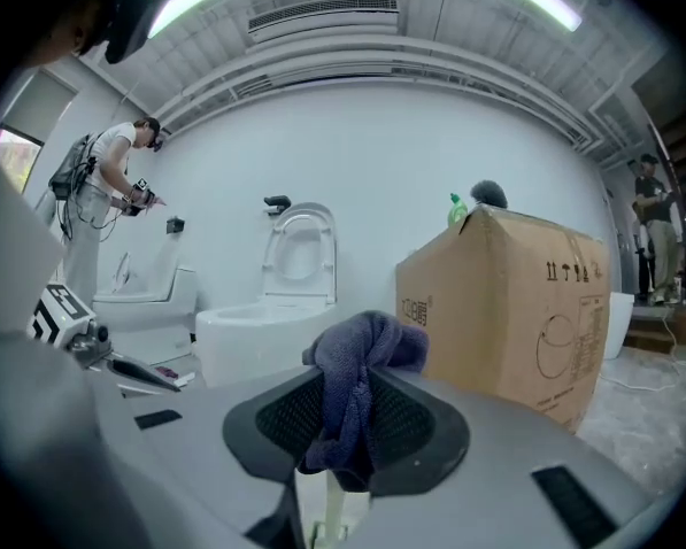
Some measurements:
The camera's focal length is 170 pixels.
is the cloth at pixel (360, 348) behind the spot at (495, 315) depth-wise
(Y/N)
N
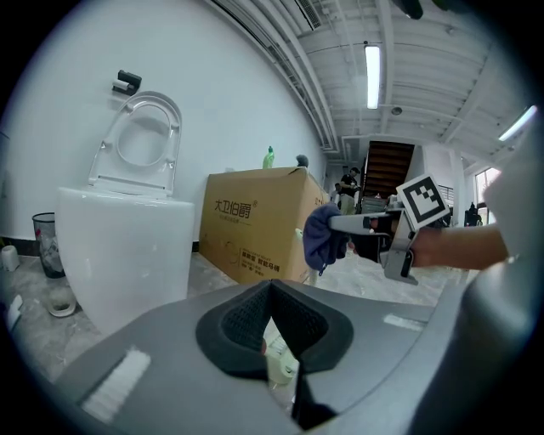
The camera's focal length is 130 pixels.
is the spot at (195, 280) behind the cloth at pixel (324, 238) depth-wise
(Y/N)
Y
